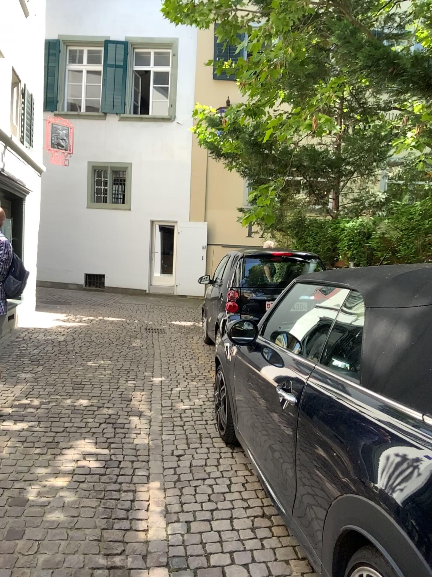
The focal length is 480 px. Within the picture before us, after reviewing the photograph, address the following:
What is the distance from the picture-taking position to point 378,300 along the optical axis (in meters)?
1.82

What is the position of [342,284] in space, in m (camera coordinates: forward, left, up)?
(2.06, -0.54, 0.01)

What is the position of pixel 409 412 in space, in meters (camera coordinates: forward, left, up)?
(1.41, -0.57, -0.37)

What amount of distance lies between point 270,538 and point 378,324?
1.38 metres

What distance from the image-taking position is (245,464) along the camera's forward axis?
3295 mm

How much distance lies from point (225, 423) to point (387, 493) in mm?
2616

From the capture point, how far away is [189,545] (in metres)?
2.38

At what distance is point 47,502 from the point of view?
270cm

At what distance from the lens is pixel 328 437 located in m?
1.68

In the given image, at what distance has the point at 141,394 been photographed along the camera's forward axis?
15.6 feet

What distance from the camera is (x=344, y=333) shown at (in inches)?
73.3

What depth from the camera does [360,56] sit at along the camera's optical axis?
4305 millimetres

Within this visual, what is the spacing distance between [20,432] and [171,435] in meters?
1.15

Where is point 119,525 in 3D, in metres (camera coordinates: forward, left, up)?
(2.53, 0.52, -1.26)

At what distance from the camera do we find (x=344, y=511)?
1.52 metres

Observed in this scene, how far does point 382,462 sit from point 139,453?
242 centimetres

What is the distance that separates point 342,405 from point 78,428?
2.73 m
